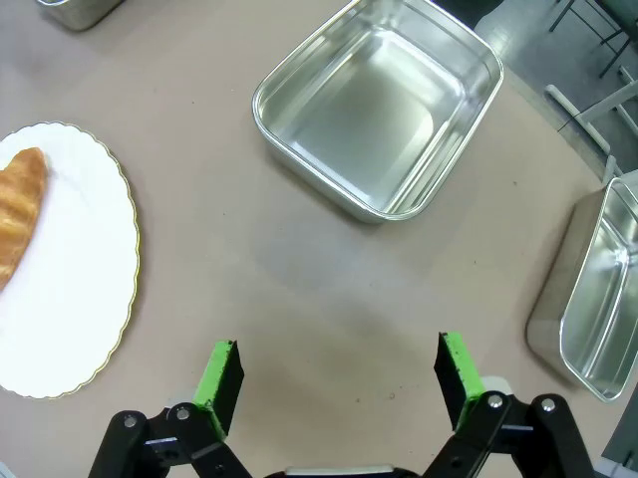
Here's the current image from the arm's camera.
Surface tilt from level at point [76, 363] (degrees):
12
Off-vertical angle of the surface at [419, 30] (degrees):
10
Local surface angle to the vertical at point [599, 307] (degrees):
88
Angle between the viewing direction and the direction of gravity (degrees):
11
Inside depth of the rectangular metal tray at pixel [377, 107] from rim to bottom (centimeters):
5
